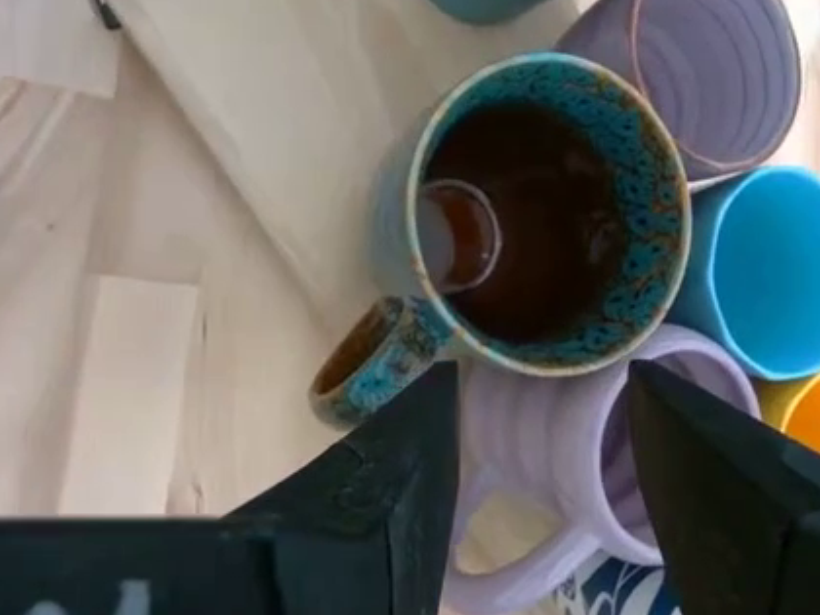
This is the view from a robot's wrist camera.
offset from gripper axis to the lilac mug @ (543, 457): 0.008 meters right; 0.085 meters down
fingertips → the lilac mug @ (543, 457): 0.126 meters
